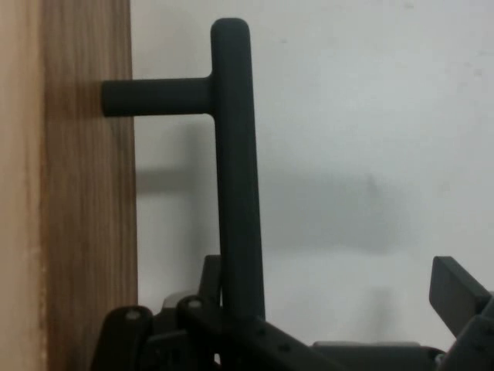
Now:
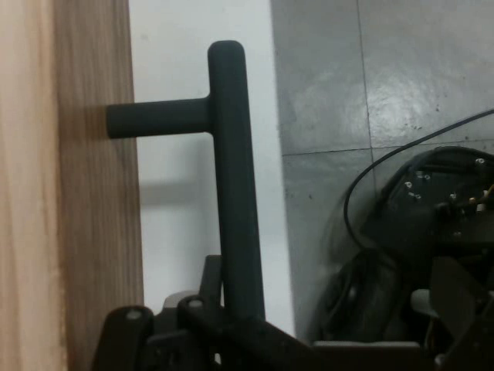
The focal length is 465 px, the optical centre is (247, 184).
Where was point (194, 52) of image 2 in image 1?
[458, 19]
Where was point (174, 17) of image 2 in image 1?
out of view
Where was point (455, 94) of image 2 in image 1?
out of view
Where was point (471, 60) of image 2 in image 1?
out of view
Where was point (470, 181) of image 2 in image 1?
out of view
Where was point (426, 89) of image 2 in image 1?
out of view
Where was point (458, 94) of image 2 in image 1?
out of view
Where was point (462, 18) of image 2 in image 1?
out of view
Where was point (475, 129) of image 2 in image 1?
out of view
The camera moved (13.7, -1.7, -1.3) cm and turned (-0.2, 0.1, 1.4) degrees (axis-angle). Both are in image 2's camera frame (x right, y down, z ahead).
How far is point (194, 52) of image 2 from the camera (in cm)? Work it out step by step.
In image 1: (458, 19)
Lens distortion: small
With the camera's turn undone = (458, 19) rotated by (0.2, -0.1, -1.4) degrees = (453, 12)
Shift in x = 453 - 194 = 259 px
Pixels from centre = 453 - 247 = 206 px
Depth = (focal length * move right - pixels from centre * move ahead) / shift = (465 * 13.7 - 206 * (-1.3)) / 259 = (6370.5 - (-267.8)) / 259 = 6638.3 / 259 = 25.6 cm
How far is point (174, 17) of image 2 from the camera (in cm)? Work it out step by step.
In image 1: out of view, so can't triangulate
Depth by eye ≈ 26.1 cm
